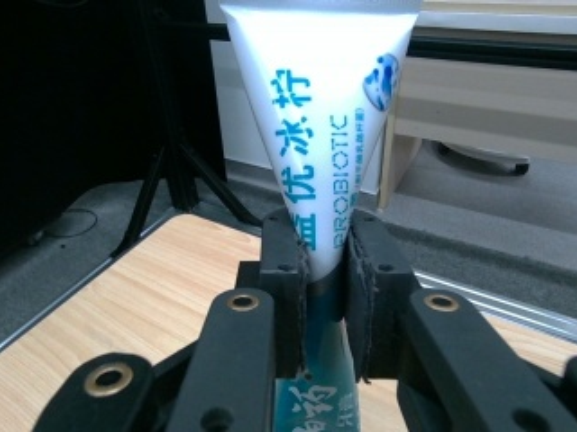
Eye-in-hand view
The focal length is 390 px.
### Tell me: the point at column 65, row 83 or the tube at pixel column 327, row 126, which is nearer the camera?
the tube at pixel column 327, row 126

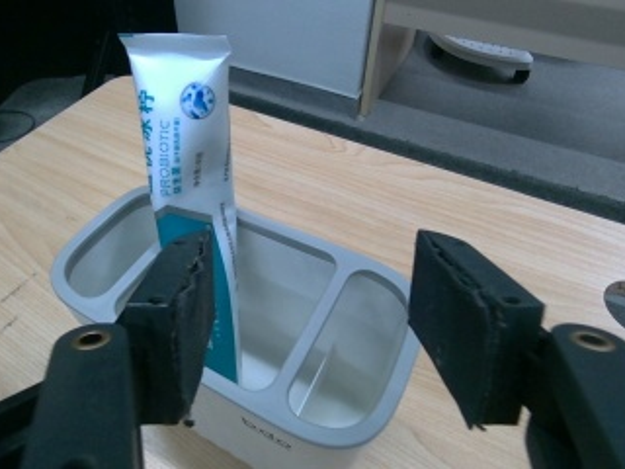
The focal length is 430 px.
### Tell me: the grey-white three-part holder at pixel column 75, row 258 or the point at column 14, row 161, which is nearer the camera?
the grey-white three-part holder at pixel column 75, row 258

